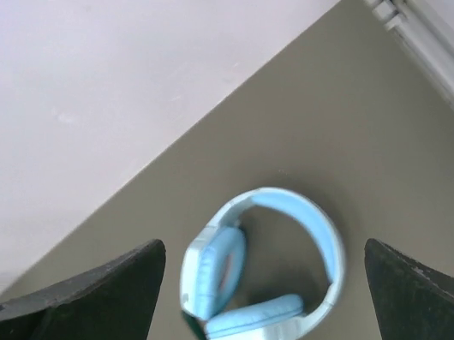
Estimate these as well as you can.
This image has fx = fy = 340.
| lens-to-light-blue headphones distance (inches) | 13.8 |
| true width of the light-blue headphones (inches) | 7.7 |
